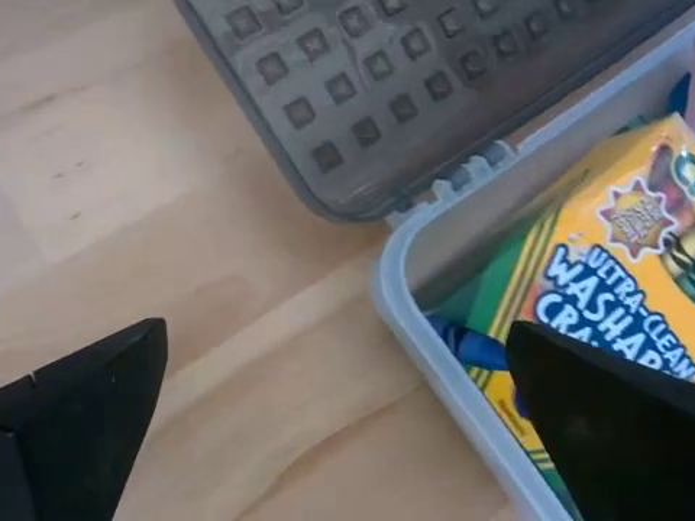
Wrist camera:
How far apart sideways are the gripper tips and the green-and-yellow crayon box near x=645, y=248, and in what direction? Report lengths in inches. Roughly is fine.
The TCP must translate sideways to align with the green-and-yellow crayon box near x=645, y=248, by 3 in to the right.

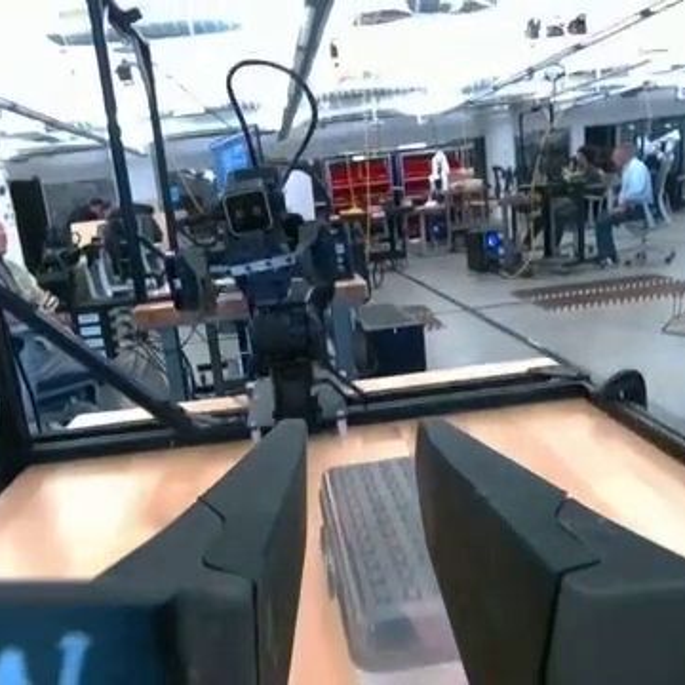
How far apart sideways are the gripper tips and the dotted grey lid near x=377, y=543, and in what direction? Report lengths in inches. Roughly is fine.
The TCP must translate sideways to align with the dotted grey lid near x=377, y=543, by 1 in to the right.

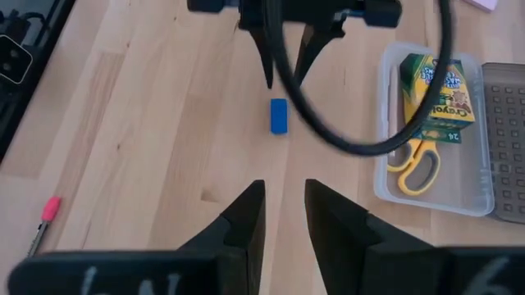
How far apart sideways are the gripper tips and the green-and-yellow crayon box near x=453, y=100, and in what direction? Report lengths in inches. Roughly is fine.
The TCP must translate sideways to align with the green-and-yellow crayon box near x=453, y=100, by 9 in to the right.

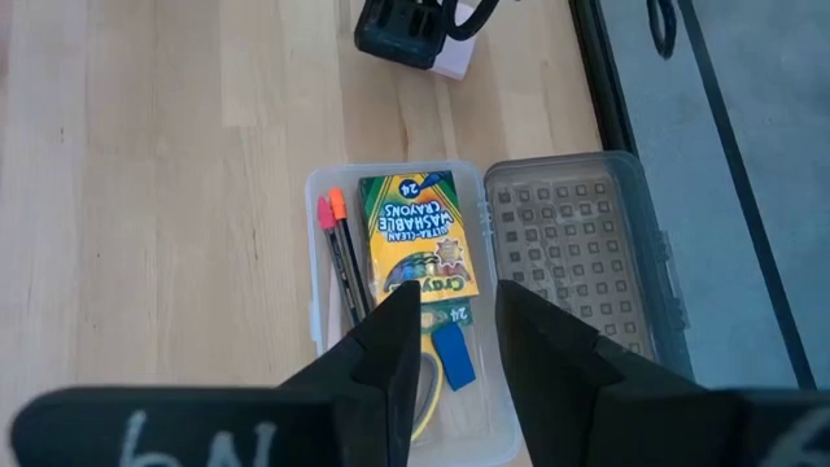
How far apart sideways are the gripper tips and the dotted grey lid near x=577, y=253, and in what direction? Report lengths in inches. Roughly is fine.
The TCP must translate sideways to align with the dotted grey lid near x=577, y=253, by 5 in to the right.

